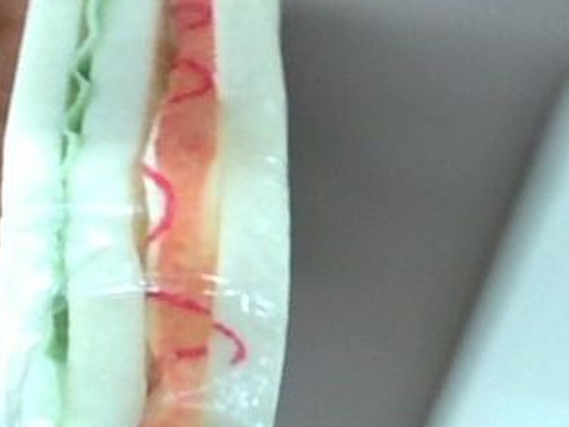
Q: Between the spot at column 204, row 262 and the spot at column 389, row 303, which is at greater depth?
A: the spot at column 389, row 303
Q: Between the spot at column 393, row 173 and the spot at column 20, row 295, which is at greater depth?
A: the spot at column 393, row 173
Q: Between the spot at column 138, row 253 and the spot at column 350, row 212, which is at greater depth?
A: the spot at column 350, row 212
Q: Need depth of the spot at column 325, row 323 from the camera. In m, please. Roughly is fine.
A: about 0.35 m
Q: What's the as-the-crow-flies distance from the spot at column 204, row 262 to the spot at column 350, row 212 in m? Roughly is fine.
A: about 0.21 m
Q: How far off is the spot at column 325, row 323 from the spot at column 20, row 295 in m? Roughly is fine.
A: about 0.24 m
